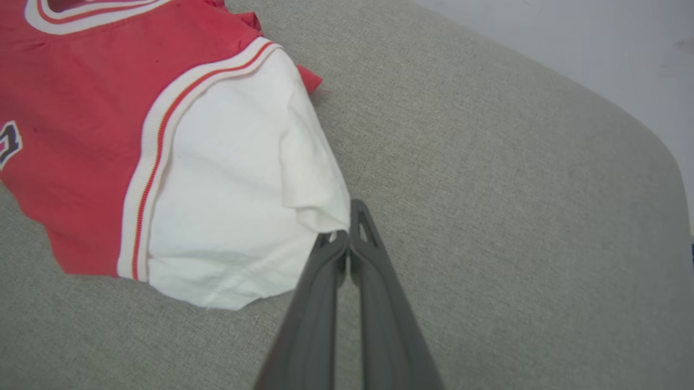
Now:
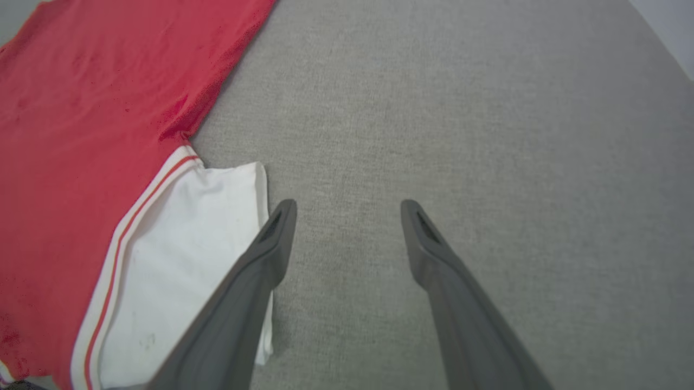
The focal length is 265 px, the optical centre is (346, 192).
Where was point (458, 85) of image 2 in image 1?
[476, 285]
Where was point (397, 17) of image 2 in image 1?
[449, 151]
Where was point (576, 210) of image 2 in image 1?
out of view
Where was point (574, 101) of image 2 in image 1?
[578, 345]
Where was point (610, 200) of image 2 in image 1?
out of view
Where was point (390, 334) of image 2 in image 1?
out of view
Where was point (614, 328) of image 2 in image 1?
out of view
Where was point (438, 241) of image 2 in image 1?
on the gripper
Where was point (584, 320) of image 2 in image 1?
out of view
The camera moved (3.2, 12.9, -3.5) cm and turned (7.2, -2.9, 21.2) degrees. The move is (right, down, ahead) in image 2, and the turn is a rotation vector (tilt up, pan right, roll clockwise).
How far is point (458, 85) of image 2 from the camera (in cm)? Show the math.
Same point in image 1: (476, 285)
Lens distortion: small
Corrected for the turn = (476, 285) rotated by (-7.2, 2.9, -21.2) degrees = (532, 266)
Parallax in y = 266 - 85 = 181 px
Pixels from centre = 266 - 192 = 74 px
Depth = (focal length * move down - pixels from centre * move ahead) / parallax = (265 * 12.9 - 74 * (-3.5)) / 181 = (3418.5 - (-259)) / 181 = 3677.5 / 181 = 20.3 cm
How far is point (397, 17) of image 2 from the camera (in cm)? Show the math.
Same point in image 1: (449, 151)
Lens distortion: small
Corrected for the turn = (449, 151) rotated by (-7.2, 2.9, -21.2) degrees = (446, 147)
Parallax in y = 147 - 17 = 130 px
Pixels from centre = 147 - 192 = -45 px
Depth = (focal length * move down - pixels from centre * move ahead) / parallax = (265 * 12.9 - (-45) * (-3.5)) / 130 = (3418.5 - 157.5) / 130 = 3261 / 130 = 25.1 cm
